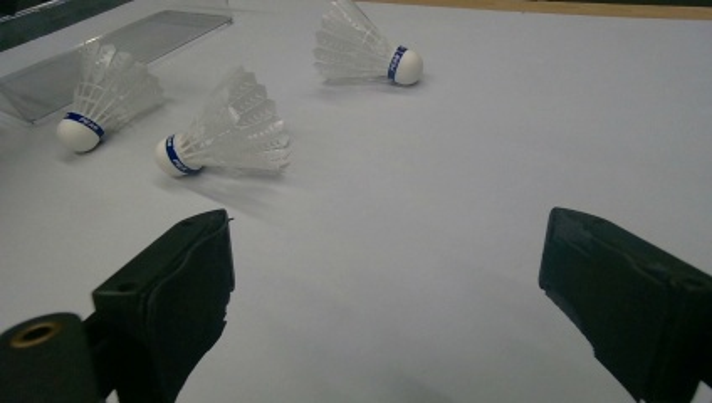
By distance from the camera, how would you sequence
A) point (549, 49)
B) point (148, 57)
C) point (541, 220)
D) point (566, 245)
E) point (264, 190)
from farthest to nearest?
point (148, 57)
point (549, 49)
point (264, 190)
point (541, 220)
point (566, 245)

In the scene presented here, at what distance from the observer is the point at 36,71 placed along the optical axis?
408 mm

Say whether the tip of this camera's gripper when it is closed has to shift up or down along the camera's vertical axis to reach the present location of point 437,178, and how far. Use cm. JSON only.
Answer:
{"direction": "up", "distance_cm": 1.9}

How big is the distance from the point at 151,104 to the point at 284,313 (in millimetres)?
246

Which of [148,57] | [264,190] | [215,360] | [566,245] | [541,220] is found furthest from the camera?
[148,57]

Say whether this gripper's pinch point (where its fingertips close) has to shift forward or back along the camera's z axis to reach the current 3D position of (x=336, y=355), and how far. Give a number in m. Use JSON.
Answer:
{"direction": "forward", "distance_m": 0.032}

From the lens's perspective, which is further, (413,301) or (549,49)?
(549,49)

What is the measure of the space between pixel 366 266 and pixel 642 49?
0.299 meters

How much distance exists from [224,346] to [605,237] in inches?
5.57

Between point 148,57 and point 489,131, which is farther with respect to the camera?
point 148,57

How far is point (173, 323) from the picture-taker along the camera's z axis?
0.213 ft

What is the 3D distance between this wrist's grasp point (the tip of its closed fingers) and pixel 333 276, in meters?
0.068

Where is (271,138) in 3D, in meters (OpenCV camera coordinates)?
(-0.049, -0.037, 0.214)

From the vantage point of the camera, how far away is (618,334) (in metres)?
0.069

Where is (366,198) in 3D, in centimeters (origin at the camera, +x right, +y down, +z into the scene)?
(0.6, -0.1, 20.5)

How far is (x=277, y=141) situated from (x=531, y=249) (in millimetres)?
148

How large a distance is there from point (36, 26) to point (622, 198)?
0.715 meters

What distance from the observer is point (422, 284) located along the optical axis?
162 millimetres

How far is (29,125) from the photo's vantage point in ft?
1.049

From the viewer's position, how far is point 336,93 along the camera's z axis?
0.969 ft

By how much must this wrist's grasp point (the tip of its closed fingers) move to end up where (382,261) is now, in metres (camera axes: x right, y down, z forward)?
(0.004, 0.022, 0.062)

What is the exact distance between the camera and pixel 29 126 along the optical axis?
0.316 m

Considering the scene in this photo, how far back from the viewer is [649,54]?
0.939 feet

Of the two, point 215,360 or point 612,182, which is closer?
point 215,360

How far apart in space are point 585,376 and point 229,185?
202 millimetres

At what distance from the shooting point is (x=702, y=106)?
23.2 cm

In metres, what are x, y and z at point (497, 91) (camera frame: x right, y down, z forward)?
(0.106, -0.082, 0.271)
